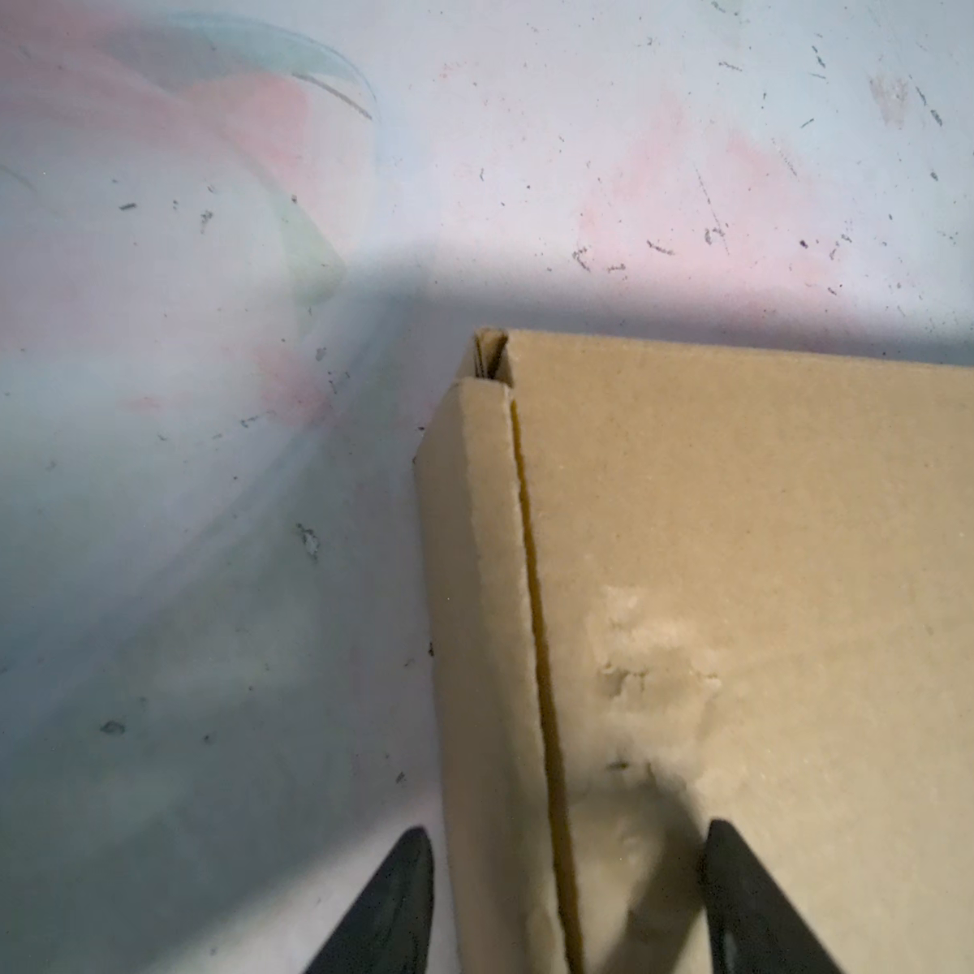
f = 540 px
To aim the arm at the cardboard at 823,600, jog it 57 mm right and 24 mm up.
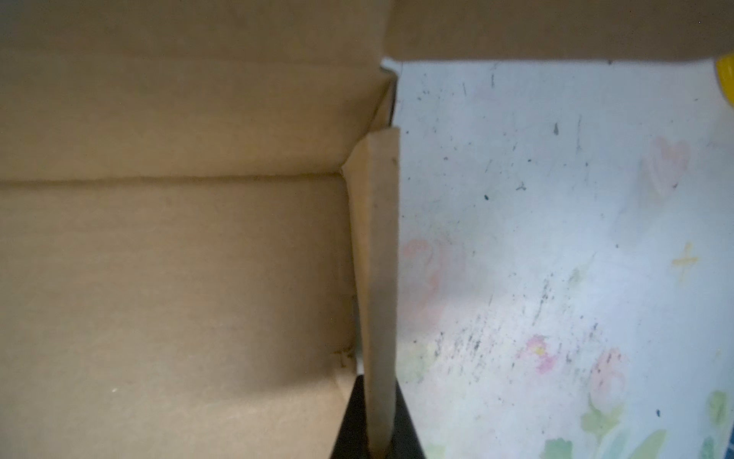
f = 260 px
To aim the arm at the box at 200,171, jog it 56 mm left and 68 mm up.
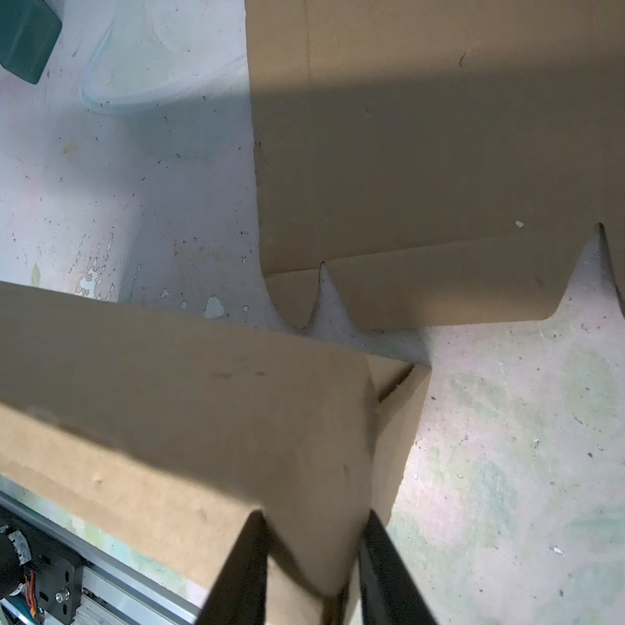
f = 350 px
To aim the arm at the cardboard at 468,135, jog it 100 mm right and 88 mm up.
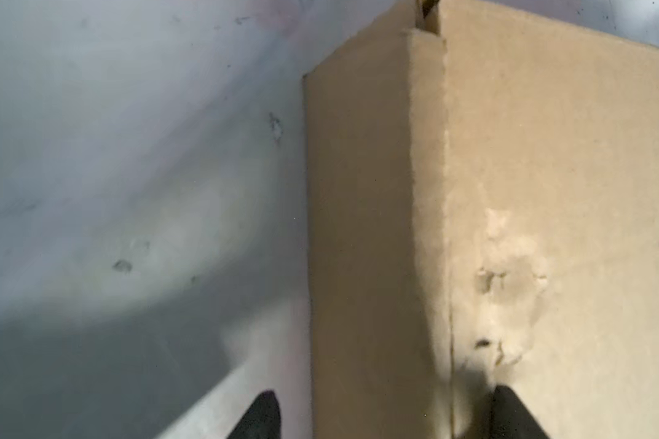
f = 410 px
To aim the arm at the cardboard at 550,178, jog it 45 mm right and 38 mm up.
